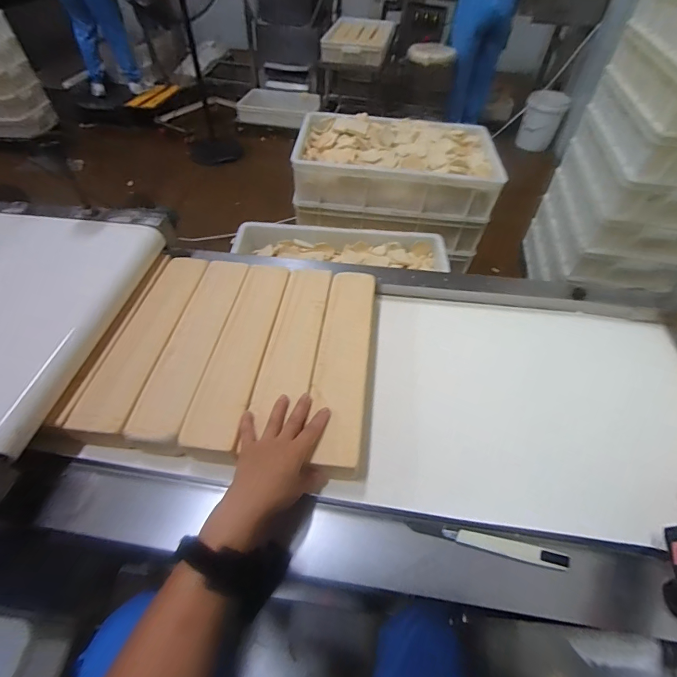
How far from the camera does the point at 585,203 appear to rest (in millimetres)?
1464

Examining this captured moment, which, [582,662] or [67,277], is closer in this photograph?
[582,662]

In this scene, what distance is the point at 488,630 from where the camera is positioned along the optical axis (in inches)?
20.96

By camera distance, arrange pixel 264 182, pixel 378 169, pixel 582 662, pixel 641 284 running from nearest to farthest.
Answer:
1. pixel 582 662
2. pixel 378 169
3. pixel 641 284
4. pixel 264 182

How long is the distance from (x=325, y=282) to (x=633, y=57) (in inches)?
58.20

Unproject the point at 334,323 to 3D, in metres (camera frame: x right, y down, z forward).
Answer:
(-0.006, -0.025, 0.611)

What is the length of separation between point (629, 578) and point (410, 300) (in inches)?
19.68

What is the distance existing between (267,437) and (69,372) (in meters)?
0.309

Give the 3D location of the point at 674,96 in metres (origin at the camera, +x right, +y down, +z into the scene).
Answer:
(0.940, -0.676, 1.040)

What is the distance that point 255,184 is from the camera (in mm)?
2535

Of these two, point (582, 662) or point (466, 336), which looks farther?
point (466, 336)

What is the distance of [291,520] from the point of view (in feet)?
1.454

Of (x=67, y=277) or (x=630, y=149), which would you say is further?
(x=630, y=149)

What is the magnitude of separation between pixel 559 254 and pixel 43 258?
186.3cm

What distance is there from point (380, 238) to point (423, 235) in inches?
5.86

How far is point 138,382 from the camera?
526 mm

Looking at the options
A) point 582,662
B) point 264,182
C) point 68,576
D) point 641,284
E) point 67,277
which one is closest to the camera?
point 582,662

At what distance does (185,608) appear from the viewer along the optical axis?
13.30 inches

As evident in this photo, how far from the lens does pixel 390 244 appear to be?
1.211m

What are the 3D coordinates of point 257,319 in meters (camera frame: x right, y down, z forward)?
(-0.135, -0.032, 0.619)

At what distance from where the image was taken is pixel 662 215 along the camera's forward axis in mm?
1260

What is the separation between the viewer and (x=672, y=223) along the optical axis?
1283 millimetres

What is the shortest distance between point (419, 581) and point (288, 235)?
3.407 ft
